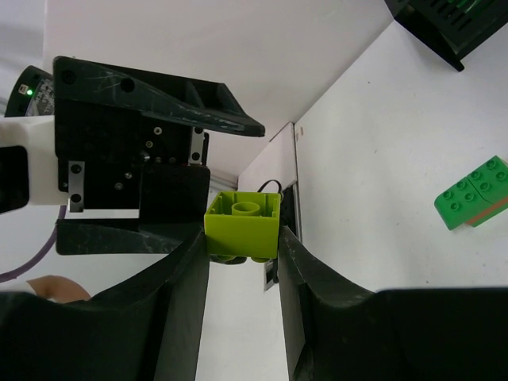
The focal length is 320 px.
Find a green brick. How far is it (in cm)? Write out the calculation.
Location: (461, 202)
Edges: (450, 187), (471, 218)
Span in the image = sqrt((471 - 450)**2 + (218 - 187)**2) = 37 px
True span ~ 3.6 cm
Distance = focal length * true span / span in the image = 320 * 3.6 / 37 = 31.1 cm
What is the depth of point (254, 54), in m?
0.640
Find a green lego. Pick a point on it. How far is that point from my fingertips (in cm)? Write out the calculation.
Where the fingertips would meet: at (244, 233), depth ~ 14.9 cm
Green lego: at (240, 220), depth ~ 13.1 cm
Ahead = object depth - fingertip depth = 13.1 - 14.9 = -1.8 cm
Right of the fingertips ~ -0.1 cm
Down from the fingertips ~ -0.8 cm
Straight-line distance = sqrt(ahead**2 + right**2 + down**2) = sqrt((-1.8)**2 + (-0.1)**2 + (-0.8)**2) = 2.0 cm
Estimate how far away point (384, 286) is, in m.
0.403
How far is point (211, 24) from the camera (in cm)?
59.2
